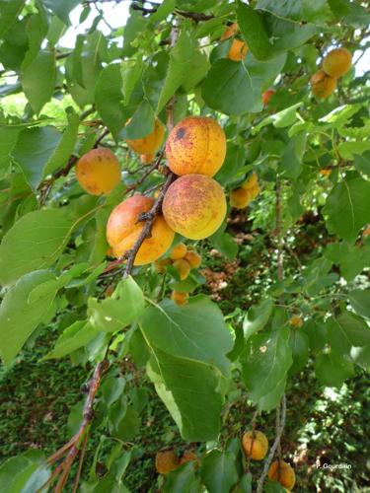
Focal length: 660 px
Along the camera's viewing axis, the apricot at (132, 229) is 16.7 in out.
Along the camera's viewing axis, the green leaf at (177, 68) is 16.6 in out.
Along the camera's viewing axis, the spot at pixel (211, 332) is 15.4 in out.
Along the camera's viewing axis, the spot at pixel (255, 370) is 22.1 in out.
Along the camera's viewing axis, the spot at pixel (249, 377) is 22.0 in out.
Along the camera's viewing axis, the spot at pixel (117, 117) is 19.5 in out.
